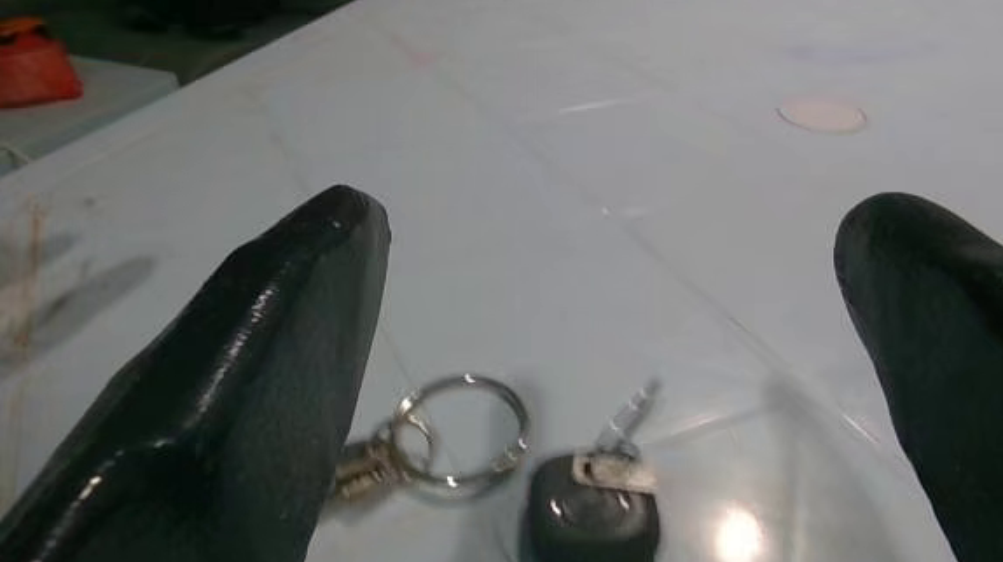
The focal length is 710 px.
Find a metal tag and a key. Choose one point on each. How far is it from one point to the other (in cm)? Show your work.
Metal tag: at (619, 472), depth ≈ 18.7 cm
Key: at (591, 515), depth ≈ 17.5 cm
Gap in the image plane ≈ 1.0 cm
Depth gap = 18.7 - 17.5 = 1.2 cm
Total distance = √(gap in the image plane² + depth gap²) = √(1.0² + 1.2²) = 1.6 cm
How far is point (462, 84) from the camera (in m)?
0.438
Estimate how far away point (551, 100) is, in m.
0.419
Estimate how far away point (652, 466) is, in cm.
19.7
